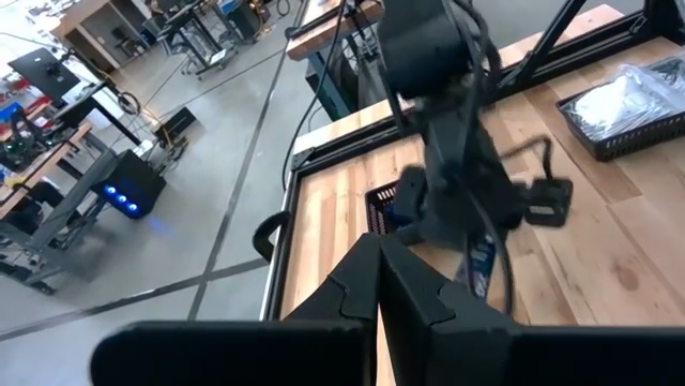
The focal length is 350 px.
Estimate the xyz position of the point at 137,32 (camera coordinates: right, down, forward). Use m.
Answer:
(-3.434, -2.702, 5.682)

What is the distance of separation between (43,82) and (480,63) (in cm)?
442.8

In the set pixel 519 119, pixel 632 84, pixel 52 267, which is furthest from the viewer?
pixel 52 267

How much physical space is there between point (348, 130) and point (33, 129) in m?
3.937

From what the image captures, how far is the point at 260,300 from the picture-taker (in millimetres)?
1887

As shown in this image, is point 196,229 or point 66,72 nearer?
point 196,229

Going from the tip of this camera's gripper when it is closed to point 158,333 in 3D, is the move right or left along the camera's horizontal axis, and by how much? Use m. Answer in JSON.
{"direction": "left", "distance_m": 0.029}

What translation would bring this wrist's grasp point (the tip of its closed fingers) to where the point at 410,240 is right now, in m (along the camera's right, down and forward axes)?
(0.090, 0.049, 0.421)

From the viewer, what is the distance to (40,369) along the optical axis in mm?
2443

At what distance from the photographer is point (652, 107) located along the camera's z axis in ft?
1.431

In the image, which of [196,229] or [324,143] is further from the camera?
[196,229]

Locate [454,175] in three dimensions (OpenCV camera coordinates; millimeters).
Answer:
(78, -15, 248)

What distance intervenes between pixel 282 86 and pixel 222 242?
233.1 centimetres

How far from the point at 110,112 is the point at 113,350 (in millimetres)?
5171

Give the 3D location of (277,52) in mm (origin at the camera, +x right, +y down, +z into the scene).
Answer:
(-1000, -2144, 5152)

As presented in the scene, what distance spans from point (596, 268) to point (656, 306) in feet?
0.204

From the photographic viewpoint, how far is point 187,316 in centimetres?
208.5

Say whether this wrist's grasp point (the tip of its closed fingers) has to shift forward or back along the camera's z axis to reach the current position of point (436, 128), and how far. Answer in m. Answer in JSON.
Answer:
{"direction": "forward", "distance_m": 0.167}

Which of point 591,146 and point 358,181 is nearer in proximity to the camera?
point 591,146

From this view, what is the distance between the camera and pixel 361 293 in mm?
69

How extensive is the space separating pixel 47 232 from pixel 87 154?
1.116 meters

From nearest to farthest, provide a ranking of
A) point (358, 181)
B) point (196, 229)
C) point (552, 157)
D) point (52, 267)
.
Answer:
1. point (552, 157)
2. point (358, 181)
3. point (196, 229)
4. point (52, 267)

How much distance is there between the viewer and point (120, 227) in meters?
3.516

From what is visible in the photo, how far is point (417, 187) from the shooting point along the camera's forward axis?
1.367 feet

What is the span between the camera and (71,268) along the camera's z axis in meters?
2.995

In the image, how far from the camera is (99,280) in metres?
2.958

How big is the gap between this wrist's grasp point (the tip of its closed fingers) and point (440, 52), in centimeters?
21.2
